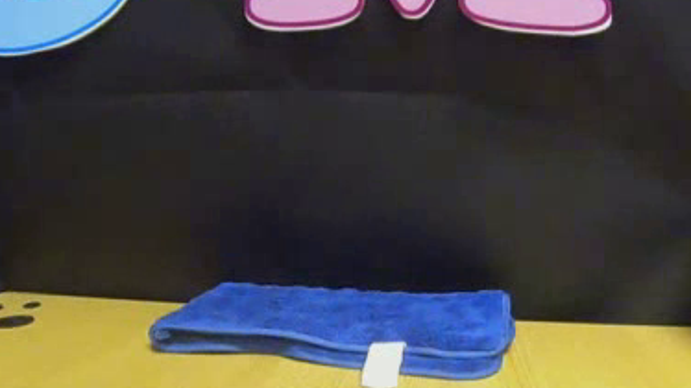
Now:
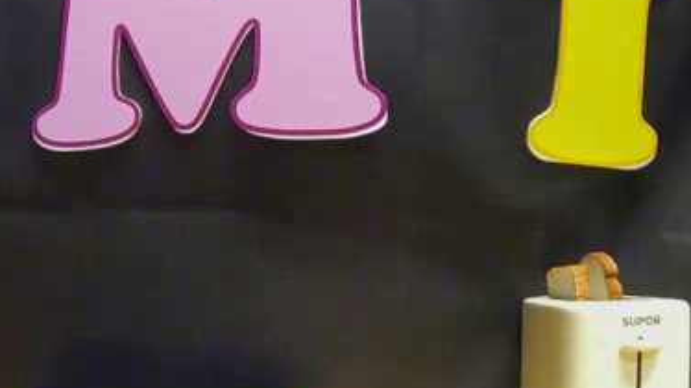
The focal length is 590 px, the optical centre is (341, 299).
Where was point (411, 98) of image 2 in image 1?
[629, 6]
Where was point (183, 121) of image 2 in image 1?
[410, 6]
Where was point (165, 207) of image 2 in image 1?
[385, 90]
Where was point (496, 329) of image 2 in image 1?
[687, 231]
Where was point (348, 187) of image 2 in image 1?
[565, 84]
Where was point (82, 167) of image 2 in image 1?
[296, 48]
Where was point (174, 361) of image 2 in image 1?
[385, 247]
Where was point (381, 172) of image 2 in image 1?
[599, 72]
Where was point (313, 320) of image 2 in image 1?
[528, 212]
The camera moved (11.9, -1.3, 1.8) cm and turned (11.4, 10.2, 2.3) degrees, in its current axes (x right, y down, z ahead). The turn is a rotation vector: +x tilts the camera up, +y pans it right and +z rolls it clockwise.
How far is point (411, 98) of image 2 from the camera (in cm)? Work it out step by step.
Same point in image 1: (629, 6)
Lens distortion: too large to triangulate
Depth by eye: about 57.3 cm
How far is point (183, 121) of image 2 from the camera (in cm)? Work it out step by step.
Same point in image 1: (410, 6)
Lens distortion: too large to triangulate
Depth by eye: about 56.6 cm
